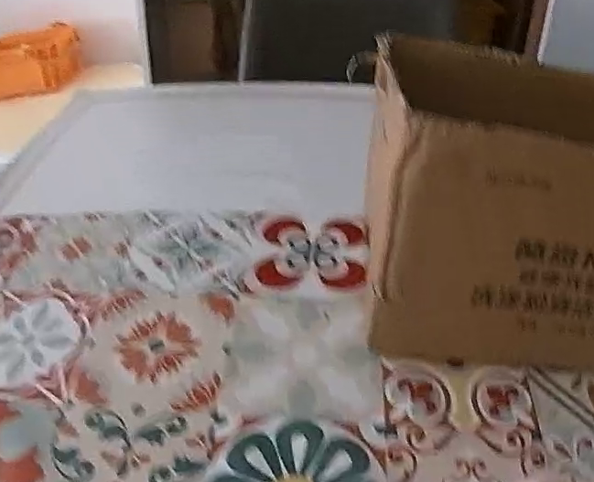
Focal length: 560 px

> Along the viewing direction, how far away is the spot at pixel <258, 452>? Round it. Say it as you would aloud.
twenty-seven centimetres
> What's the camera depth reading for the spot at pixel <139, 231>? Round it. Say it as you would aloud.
forty-three centimetres
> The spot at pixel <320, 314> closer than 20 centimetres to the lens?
no
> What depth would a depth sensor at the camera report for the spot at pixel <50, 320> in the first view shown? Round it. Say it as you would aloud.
thirty-five centimetres
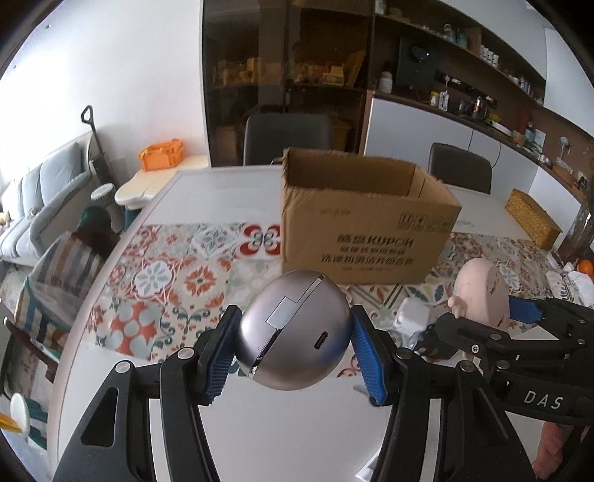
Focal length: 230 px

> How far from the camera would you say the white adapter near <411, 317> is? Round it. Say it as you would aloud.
twenty-six centimetres
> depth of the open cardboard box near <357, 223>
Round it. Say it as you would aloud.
twenty-five centimetres
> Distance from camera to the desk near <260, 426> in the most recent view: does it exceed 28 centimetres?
no
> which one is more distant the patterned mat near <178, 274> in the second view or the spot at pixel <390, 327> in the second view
the patterned mat near <178, 274> in the second view
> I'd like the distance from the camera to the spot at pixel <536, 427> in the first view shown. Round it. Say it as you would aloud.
twenty-nine centimetres
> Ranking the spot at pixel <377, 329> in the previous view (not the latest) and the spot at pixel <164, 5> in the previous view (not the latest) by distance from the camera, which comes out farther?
the spot at pixel <164, 5> in the previous view (not the latest)
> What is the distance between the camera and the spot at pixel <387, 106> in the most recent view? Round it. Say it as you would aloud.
eighty-six centimetres
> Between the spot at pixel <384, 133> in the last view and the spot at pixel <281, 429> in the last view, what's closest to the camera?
the spot at pixel <281, 429> in the last view
